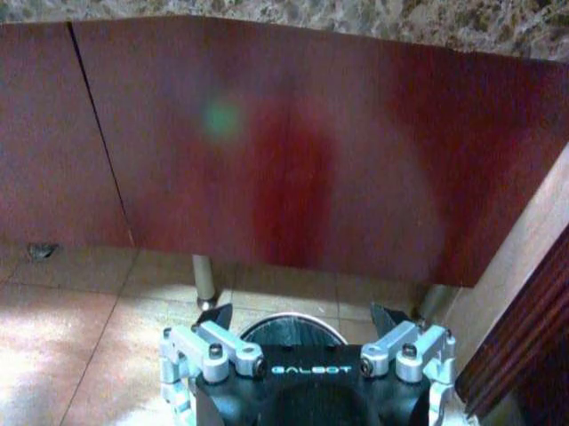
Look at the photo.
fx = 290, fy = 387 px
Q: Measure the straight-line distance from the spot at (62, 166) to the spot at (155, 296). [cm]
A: That's roughly 35.2 cm.
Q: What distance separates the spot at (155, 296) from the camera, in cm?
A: 77.7 cm.
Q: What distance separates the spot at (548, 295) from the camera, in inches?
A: 19.7 in from the camera.
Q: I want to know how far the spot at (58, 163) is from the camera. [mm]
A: 513 mm.
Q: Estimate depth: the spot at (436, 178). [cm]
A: 52.3 cm.
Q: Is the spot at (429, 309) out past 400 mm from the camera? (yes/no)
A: yes
